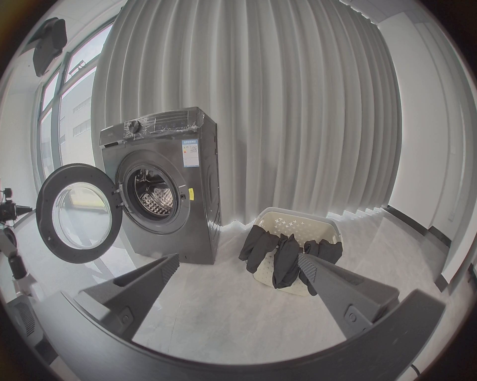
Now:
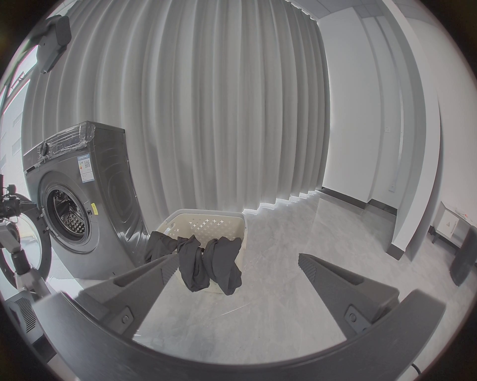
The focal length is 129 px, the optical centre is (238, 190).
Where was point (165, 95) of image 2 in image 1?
[256, 95]
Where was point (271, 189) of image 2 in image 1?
[341, 200]
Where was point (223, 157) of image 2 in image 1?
[305, 162]
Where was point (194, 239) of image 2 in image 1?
[293, 238]
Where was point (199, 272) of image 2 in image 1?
[293, 271]
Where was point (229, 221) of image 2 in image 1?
[317, 225]
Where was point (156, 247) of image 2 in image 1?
[261, 241]
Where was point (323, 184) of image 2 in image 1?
[389, 203]
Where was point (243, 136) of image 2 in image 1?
[326, 143]
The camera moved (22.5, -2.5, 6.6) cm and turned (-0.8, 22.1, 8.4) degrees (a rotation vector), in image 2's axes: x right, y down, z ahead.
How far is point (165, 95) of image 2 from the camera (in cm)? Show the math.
Same point in image 1: (256, 95)
Lens distortion: too large to triangulate
Estimated depth: about 68.5 cm
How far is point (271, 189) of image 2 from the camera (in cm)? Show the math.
Same point in image 1: (341, 200)
Lens distortion: too large to triangulate
Estimated depth: about 136.4 cm
